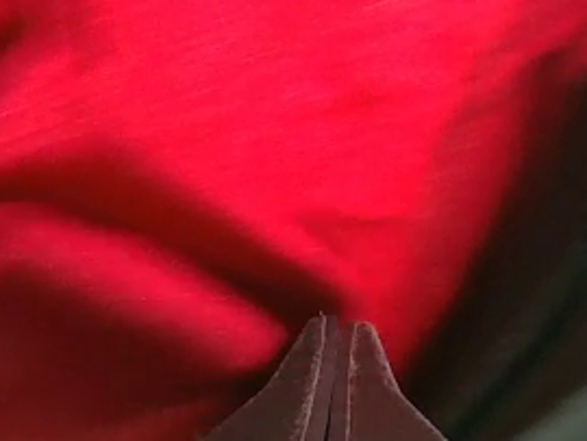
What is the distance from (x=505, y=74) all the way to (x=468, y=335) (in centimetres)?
5.8

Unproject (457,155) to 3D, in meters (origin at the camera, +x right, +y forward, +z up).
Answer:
(0.033, 0.171, 0.013)

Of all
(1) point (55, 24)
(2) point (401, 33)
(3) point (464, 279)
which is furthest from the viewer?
(3) point (464, 279)

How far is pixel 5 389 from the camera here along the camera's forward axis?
0.110 metres

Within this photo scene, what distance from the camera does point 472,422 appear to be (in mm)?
177

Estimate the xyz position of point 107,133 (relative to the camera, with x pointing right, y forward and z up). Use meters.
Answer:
(-0.023, 0.111, 0.011)

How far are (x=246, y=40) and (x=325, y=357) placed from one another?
48mm

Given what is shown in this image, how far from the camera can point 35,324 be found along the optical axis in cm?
10.5

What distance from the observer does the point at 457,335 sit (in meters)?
0.187

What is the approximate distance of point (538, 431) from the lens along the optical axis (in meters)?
0.164

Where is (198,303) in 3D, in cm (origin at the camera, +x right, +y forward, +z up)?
(-1.3, 12.1, -1.2)

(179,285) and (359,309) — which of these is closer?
(179,285)

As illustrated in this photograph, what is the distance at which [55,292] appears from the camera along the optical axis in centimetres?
10.4

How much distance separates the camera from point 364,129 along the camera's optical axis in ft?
0.487

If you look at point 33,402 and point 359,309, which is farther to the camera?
point 359,309

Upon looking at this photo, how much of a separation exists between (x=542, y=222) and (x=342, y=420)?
0.341ft

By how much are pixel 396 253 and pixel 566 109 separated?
0.060m

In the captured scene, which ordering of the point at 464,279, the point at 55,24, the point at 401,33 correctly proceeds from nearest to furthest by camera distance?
1. the point at 55,24
2. the point at 401,33
3. the point at 464,279

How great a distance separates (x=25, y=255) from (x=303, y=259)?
0.051 metres

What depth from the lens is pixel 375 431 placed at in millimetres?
93

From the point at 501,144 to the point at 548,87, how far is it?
0.064ft

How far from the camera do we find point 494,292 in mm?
188

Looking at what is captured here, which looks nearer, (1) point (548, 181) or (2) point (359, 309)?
(2) point (359, 309)
